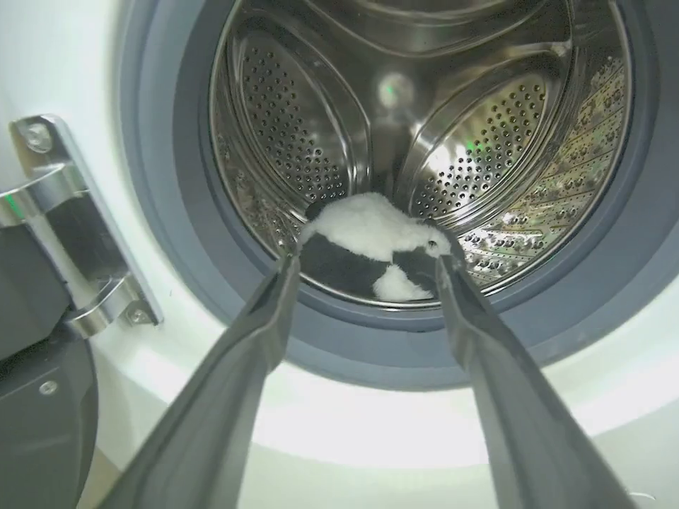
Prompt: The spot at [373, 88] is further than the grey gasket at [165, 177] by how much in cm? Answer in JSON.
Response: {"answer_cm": 31.4}

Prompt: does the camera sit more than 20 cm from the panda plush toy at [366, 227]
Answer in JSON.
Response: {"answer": true}

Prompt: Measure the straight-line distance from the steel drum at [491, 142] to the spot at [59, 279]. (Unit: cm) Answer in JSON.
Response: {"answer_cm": 56.5}

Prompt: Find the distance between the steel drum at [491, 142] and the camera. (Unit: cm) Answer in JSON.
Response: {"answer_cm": 54.5}

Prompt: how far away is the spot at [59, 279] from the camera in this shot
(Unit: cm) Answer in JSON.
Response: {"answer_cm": 20.9}

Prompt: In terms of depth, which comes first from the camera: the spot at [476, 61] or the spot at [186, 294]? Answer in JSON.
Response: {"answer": "spot at [186, 294]"}

